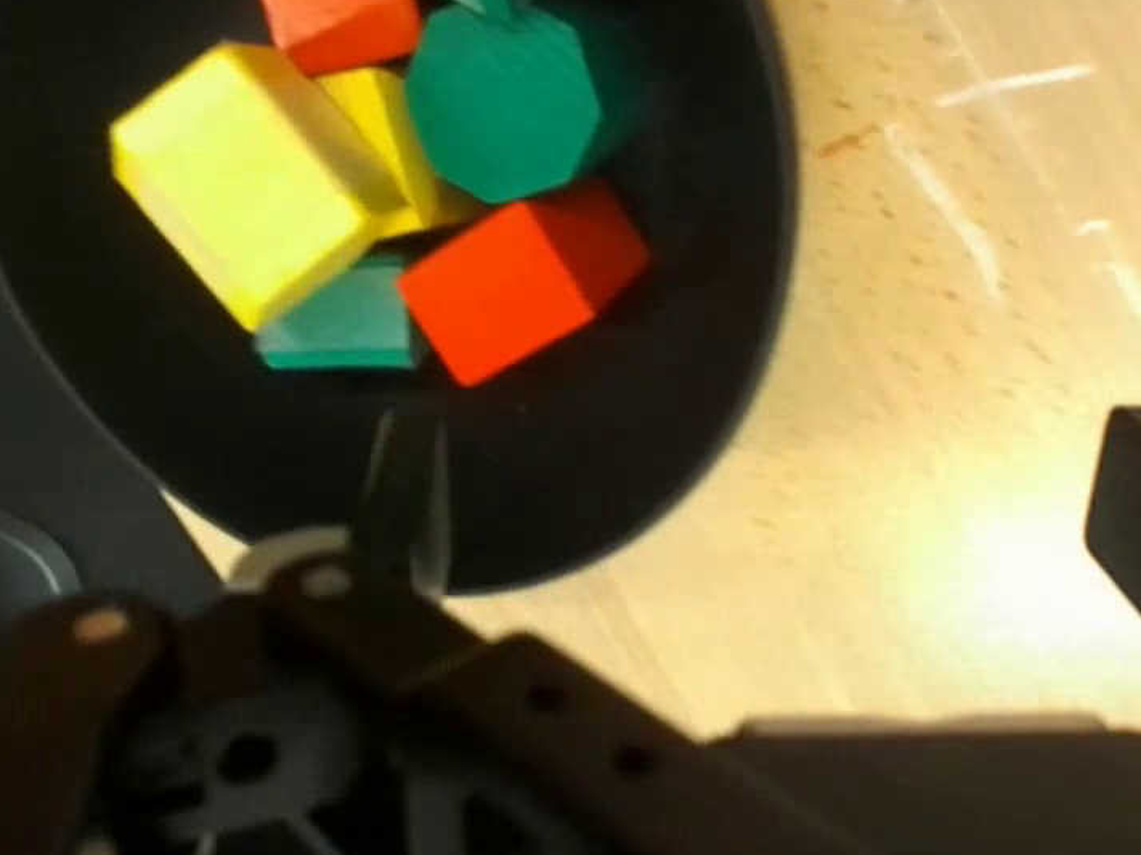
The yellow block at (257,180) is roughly 41 millimeters across.
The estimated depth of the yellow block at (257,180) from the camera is 211 millimeters.
